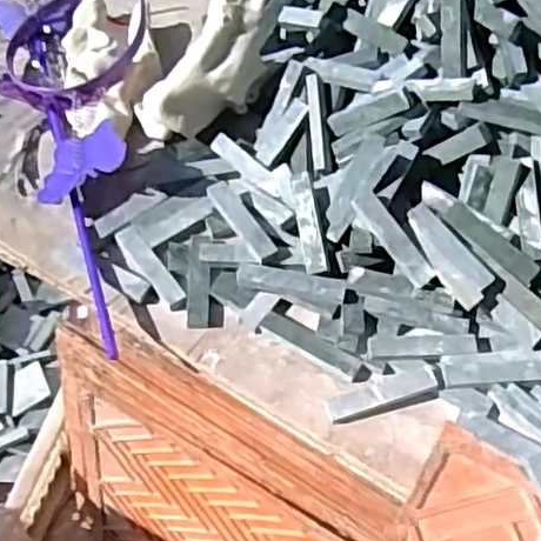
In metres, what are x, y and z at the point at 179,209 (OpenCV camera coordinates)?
(-0.057, -0.038, 0.483)

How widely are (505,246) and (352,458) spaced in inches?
5.88

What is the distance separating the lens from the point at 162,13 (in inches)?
23.89

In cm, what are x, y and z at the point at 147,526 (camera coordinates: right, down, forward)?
(-11.6, 24.2, 71.8)

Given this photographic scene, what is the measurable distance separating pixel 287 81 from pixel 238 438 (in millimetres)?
275

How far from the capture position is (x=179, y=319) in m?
0.451

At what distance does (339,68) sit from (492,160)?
0.115m

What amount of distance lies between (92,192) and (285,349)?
0.534 ft

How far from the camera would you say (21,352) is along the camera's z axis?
89.2 centimetres

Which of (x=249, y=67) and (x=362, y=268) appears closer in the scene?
(x=362, y=268)

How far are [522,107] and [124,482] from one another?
476 millimetres

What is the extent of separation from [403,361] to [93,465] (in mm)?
387

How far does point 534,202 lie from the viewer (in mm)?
435

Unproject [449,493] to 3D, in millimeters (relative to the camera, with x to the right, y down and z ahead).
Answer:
(94, 117, 390)

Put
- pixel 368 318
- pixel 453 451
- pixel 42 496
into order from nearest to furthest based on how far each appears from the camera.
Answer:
pixel 453 451 < pixel 368 318 < pixel 42 496

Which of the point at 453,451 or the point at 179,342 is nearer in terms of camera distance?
the point at 453,451

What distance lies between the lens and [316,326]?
0.446m

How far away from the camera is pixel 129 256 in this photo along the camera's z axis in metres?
0.466

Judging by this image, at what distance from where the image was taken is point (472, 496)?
0.388m

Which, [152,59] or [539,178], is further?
[152,59]

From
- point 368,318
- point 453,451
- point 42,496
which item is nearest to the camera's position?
point 453,451

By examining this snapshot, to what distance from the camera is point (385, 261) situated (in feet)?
1.459

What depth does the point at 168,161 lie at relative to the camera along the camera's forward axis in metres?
0.498
